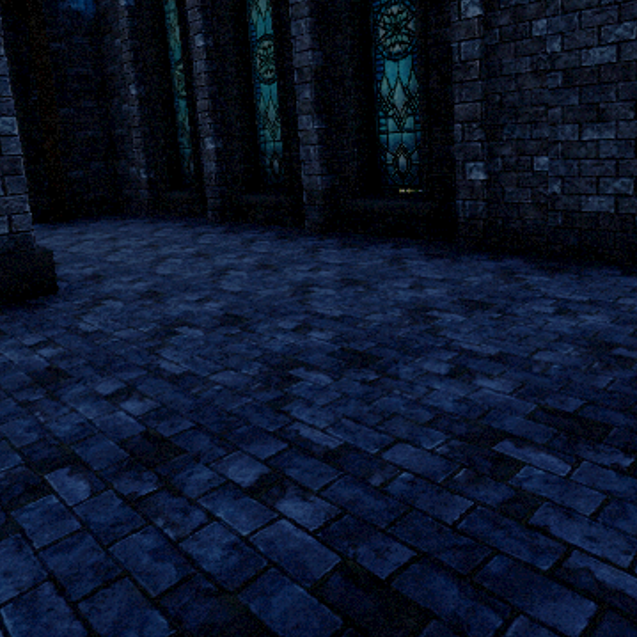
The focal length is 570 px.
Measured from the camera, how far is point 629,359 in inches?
141

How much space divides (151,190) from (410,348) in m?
10.8

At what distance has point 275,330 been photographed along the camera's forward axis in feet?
15.3

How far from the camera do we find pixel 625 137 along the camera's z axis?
547cm

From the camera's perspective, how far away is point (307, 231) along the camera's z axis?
940cm

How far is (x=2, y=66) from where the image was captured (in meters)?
5.70

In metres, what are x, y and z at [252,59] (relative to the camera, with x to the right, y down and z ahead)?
(-1.22, -4.85, 10.05)

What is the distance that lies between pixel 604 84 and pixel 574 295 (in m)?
2.37

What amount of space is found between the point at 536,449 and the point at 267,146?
882 cm

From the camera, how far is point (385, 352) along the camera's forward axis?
403 centimetres

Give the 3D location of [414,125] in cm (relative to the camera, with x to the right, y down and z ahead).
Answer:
(140, -282, 784)

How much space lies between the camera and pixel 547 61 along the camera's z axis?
5800 millimetres

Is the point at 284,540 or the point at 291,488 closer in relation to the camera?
the point at 284,540

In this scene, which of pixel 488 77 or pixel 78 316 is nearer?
pixel 78 316

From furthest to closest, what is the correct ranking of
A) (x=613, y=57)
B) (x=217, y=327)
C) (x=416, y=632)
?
(x=613, y=57) → (x=217, y=327) → (x=416, y=632)

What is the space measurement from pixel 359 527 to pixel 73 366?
276 cm

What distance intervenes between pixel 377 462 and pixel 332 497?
1.04 feet

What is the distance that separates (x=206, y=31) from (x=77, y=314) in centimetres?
714

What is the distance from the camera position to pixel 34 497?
2.73 metres

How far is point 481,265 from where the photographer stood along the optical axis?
6.28 m

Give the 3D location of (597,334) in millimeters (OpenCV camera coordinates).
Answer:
(1995, 95, 4025)

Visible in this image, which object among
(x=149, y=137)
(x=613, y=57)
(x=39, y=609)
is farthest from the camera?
(x=149, y=137)

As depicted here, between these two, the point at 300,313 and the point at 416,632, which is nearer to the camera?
the point at 416,632
